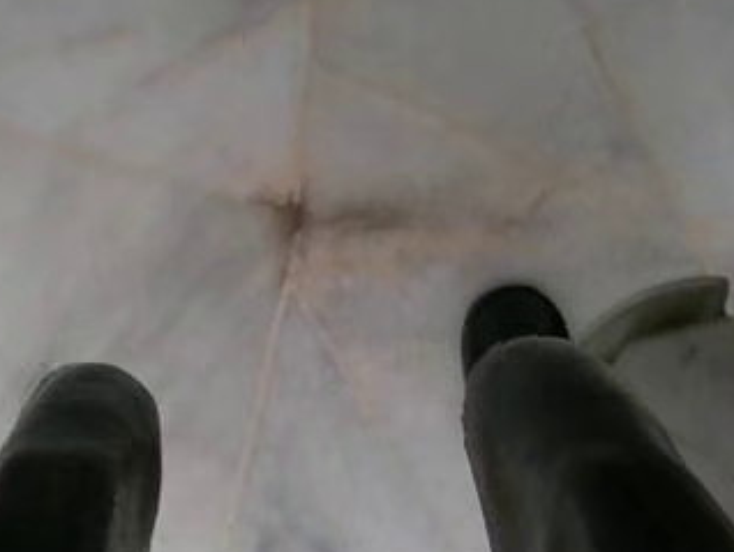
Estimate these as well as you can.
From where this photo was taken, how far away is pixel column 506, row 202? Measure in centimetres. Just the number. 64.0
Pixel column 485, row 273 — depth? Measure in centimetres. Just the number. 64.2
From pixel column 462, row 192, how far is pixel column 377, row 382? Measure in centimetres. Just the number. 13.9
